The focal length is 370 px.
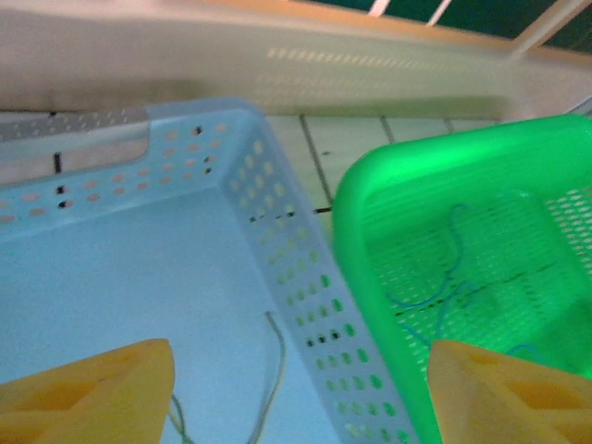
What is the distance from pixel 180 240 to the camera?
0.250 m

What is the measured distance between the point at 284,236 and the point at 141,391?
0.157 metres

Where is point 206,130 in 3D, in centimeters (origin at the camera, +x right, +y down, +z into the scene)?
(-5.1, -5.5, 21.4)

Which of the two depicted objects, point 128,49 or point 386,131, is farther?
point 386,131

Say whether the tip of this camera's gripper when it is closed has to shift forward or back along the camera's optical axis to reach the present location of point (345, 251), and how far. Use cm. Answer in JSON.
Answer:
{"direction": "forward", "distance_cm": 9.8}

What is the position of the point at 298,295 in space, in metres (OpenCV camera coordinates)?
(0.003, 0.045, 0.233)

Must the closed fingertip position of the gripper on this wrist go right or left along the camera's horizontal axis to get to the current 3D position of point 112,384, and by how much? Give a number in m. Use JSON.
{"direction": "left", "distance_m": 0.036}

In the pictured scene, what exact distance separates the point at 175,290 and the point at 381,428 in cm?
14.6

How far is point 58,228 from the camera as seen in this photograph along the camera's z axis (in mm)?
223

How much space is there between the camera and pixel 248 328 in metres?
0.243

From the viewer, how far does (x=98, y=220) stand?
23.4 centimetres

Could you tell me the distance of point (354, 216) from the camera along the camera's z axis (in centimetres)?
19.9

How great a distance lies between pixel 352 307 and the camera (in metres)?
0.192

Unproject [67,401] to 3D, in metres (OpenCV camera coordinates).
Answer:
(-0.045, 0.035, 0.072)

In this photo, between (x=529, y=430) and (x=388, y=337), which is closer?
(x=529, y=430)

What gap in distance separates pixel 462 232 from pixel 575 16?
21.5 cm

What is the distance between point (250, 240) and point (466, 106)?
317mm

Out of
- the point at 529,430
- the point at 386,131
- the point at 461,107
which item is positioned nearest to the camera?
the point at 529,430

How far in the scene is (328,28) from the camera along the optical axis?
256mm

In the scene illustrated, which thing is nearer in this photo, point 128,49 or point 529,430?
point 529,430

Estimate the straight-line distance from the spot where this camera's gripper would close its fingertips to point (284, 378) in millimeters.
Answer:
161

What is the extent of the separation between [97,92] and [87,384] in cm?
23.3

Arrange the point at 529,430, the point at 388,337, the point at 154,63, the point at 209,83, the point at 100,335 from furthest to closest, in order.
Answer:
the point at 209,83 > the point at 154,63 > the point at 100,335 > the point at 388,337 > the point at 529,430

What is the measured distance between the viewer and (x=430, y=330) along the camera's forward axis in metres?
0.299

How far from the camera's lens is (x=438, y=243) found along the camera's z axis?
339 mm

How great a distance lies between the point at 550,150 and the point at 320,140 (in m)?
0.231

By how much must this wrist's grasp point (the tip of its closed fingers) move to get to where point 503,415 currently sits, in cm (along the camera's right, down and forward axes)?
(3.5, -0.1, -3.1)
